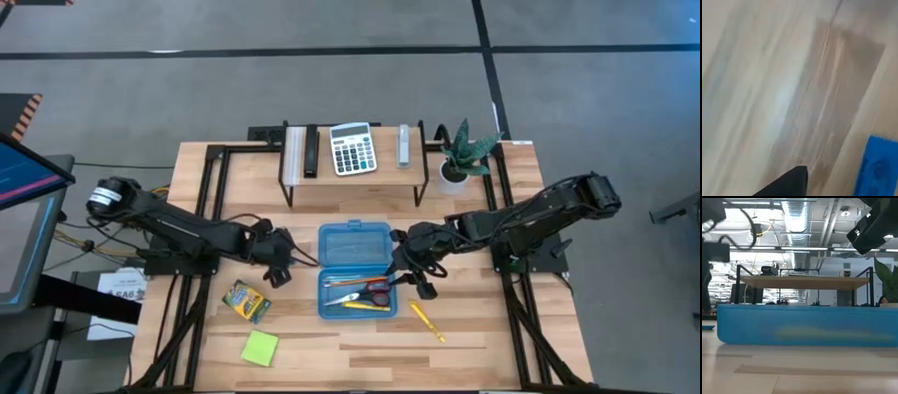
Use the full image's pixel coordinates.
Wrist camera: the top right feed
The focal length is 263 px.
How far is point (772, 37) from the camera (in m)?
0.149
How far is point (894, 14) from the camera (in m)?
0.146
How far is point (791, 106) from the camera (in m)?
0.145
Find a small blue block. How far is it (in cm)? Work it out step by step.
Position in the image: (876, 185)
Endpoints: (857, 180), (895, 191)
Apparent size = √((895 − 857)² + (191 − 180)²) = 40 px
True size ≈ 2.0 cm
Distance from the camera = focal length × true size ÷ apparent size = 263 × 2.0 ÷ 40 = 13.2 cm
